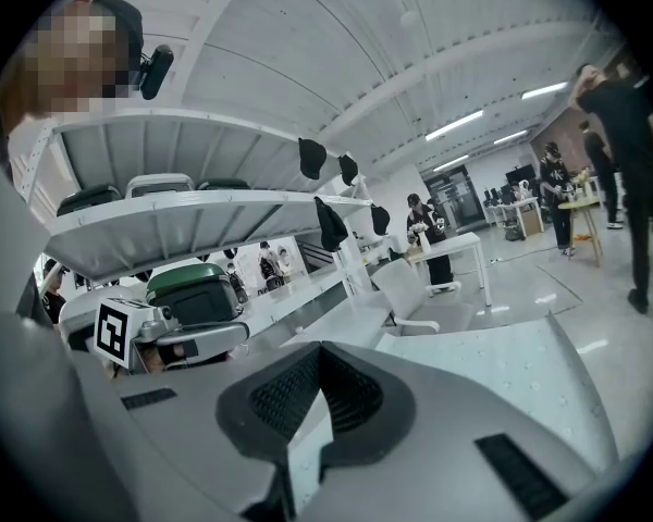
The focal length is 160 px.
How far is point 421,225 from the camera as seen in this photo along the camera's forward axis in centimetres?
165.1

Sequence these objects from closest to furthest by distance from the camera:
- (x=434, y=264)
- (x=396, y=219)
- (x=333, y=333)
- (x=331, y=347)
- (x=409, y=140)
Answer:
(x=331, y=347), (x=333, y=333), (x=434, y=264), (x=409, y=140), (x=396, y=219)

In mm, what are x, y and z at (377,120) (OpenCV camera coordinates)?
(809, -2256, 2102)

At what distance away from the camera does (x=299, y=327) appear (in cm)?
67.9

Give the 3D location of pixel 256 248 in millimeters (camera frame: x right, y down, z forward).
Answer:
(-2000, -361, 4467)

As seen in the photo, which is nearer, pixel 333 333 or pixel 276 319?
pixel 276 319

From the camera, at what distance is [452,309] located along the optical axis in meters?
1.009

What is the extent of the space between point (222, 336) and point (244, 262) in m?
5.025

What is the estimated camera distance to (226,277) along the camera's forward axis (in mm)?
546

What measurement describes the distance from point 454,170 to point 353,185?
17.491 ft

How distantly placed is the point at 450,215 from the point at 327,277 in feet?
12.474

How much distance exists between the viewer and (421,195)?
4068 mm

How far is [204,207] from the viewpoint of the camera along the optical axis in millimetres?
433

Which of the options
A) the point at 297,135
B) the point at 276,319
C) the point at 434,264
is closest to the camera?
the point at 276,319

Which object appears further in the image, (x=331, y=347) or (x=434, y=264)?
(x=434, y=264)

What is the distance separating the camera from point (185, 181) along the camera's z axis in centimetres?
51.3

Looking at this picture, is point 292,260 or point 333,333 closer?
point 333,333

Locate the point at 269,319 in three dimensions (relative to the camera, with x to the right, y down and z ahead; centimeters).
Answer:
(-17.9, 18.2, 48.2)

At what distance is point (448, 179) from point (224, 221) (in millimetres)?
6158

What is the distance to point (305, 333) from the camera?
68.4 cm

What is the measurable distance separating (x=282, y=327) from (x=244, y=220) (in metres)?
2.811

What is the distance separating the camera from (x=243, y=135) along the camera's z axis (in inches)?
26.69

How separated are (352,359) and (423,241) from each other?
1.973 meters
